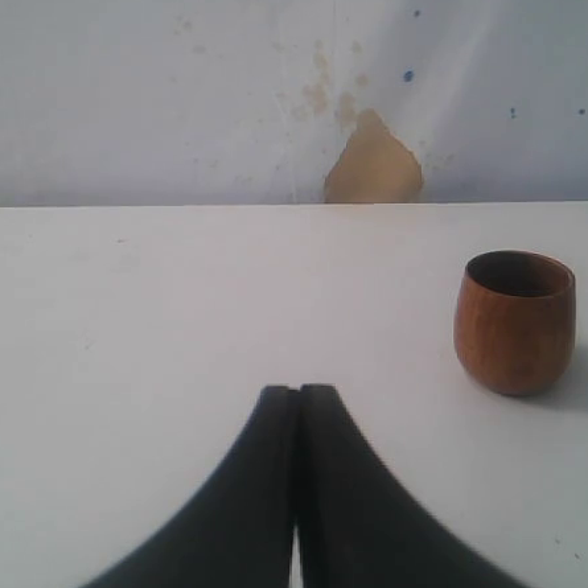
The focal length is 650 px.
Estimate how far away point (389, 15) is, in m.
0.607
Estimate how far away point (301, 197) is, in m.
0.726
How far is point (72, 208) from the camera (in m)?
0.740
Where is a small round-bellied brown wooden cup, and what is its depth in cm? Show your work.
Location: (514, 323)
Endpoints: (515, 251), (515, 394)
Size in the image = 394 − 251 = 143 px
Real size ≈ 9.1 cm
Depth = focal length × real size ÷ size in the image = 650 × 9.1 ÷ 143 = 41.4 cm
